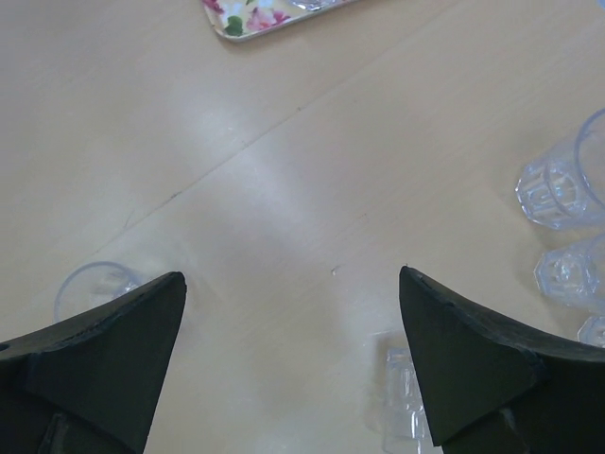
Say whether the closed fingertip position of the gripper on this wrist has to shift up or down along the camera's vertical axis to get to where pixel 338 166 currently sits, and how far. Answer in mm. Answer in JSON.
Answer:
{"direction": "up", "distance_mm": 76}

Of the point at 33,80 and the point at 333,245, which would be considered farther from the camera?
the point at 33,80

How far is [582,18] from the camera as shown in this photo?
0.360m

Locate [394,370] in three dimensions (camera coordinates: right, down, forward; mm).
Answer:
(76, 118, 313)

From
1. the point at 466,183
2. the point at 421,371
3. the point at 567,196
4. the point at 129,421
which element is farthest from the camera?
the point at 466,183

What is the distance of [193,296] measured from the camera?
325 mm

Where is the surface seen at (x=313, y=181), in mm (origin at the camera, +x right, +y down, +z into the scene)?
(8, -44, 339)

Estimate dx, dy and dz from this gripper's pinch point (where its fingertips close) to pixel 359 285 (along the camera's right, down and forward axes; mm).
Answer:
(53, 29, 175)

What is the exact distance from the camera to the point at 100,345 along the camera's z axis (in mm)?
87

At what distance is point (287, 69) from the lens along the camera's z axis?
13.97 inches

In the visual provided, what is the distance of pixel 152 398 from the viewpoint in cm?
11.6

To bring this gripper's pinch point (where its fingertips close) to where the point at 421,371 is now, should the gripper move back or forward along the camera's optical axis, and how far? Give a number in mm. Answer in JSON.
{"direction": "back", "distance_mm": 26}

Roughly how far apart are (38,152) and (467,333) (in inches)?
15.68

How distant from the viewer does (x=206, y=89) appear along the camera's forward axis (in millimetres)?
353

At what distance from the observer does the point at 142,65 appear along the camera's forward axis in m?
0.357

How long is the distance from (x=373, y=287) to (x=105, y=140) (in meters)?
0.281

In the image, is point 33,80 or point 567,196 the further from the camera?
point 33,80

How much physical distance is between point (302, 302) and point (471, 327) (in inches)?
9.59

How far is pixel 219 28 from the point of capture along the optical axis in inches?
13.83

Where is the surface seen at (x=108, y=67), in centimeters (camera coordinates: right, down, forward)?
(-18.9, -15.7, 35.7)

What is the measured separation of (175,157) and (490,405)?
1.070 ft

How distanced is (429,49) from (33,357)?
38.9 centimetres

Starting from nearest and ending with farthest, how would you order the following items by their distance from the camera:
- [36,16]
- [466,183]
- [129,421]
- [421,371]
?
1. [129,421]
2. [421,371]
3. [466,183]
4. [36,16]

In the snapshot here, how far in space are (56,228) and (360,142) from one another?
0.288m

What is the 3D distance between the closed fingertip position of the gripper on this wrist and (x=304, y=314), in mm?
181

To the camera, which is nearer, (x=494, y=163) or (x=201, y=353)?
(x=201, y=353)

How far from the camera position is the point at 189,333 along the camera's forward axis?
0.320 metres
